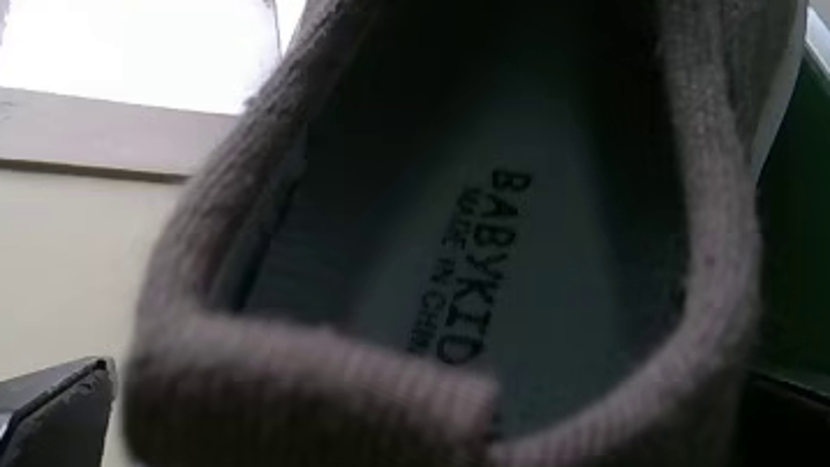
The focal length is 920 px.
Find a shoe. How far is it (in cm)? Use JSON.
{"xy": [445, 322], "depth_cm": 8.9}
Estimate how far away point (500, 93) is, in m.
0.097
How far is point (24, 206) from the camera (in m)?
0.237
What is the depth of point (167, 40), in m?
0.278
